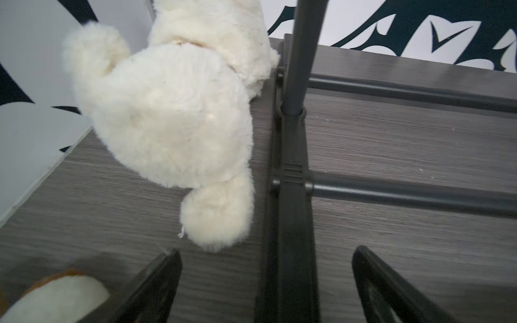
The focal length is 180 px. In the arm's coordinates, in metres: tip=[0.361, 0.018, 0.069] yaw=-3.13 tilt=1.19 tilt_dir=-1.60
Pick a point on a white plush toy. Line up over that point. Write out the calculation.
White plush toy: at (173, 112)
Spot straight below the gripper: (258, 276)
Gap right in the picture ≈ -0.057 m
Gap up in the picture ≈ 0.066 m
Picture right, in the arm's axes = (cos(yaw), sin(yaw)) = (cos(-3.13), sin(-3.13)) = (-1.000, -0.012)
Picture up, in the arm's axes = (-sin(yaw), cos(yaw)) = (0.012, -1.000)
Move = gap right × picture right + gap up × picture up = -0.057 × (-1.000, -0.012) + 0.066 × (0.012, -1.000) = (0.058, -0.065) m
New position = tip + move = (0.361, 0.018) + (0.058, -0.065) = (0.419, -0.047) m
Distance to move = √(0.058² + (-0.065)²) = 0.087 m
Lined up already (within 0.02 m)? 0.087 ≥ 0.02, so no
